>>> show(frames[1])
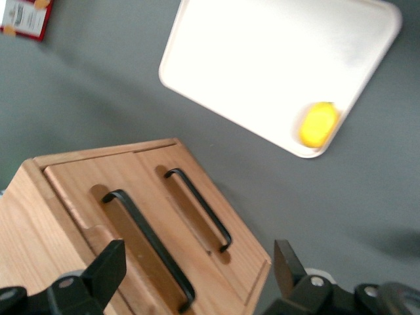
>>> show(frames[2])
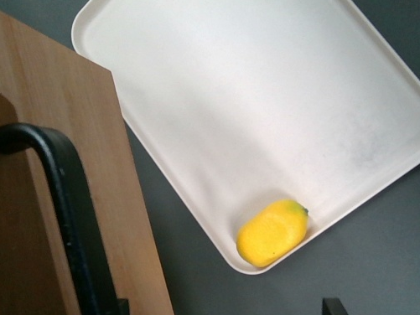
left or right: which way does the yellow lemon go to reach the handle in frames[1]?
Left
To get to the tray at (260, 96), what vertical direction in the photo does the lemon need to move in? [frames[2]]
Up
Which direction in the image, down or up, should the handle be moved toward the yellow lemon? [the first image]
Up
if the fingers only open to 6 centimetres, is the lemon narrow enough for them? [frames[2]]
Yes
